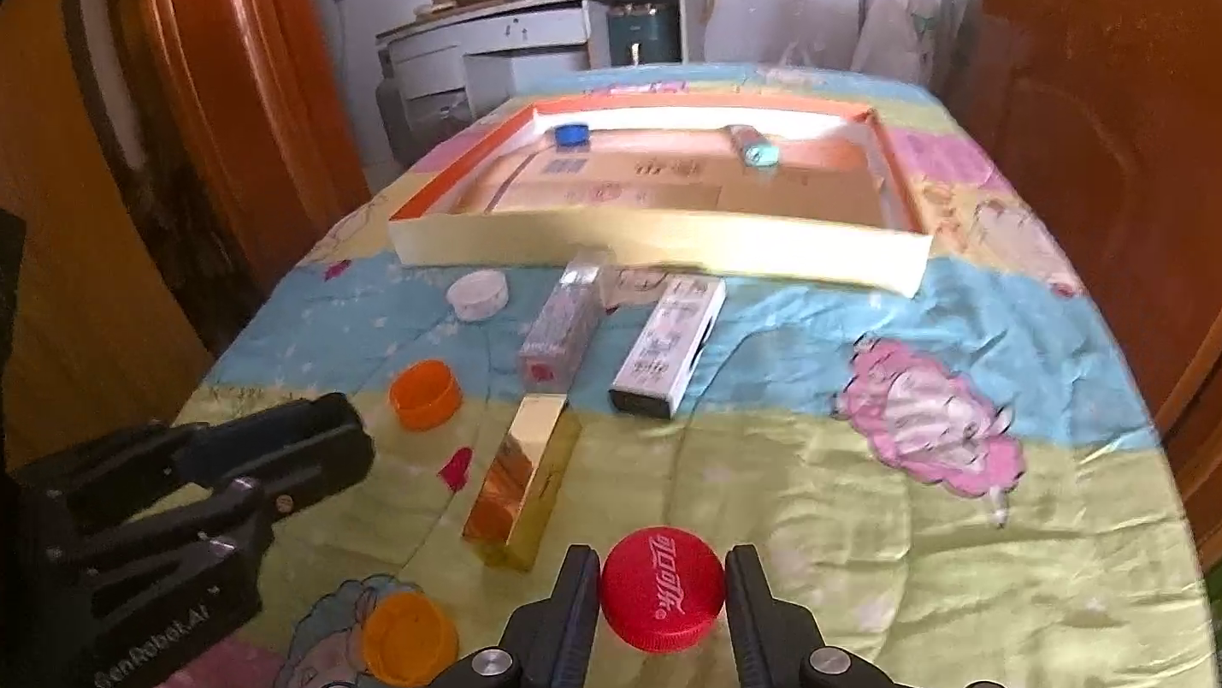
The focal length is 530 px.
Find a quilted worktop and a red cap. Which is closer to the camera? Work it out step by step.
Quilted worktop: at (846, 488), depth ≈ 17.1 cm
Red cap: at (662, 590), depth ≈ 11.4 cm
Depths: 11.4 < 17.1
Closer: red cap
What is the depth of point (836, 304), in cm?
23.0
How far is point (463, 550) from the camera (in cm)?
16.8
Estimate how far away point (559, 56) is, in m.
1.71
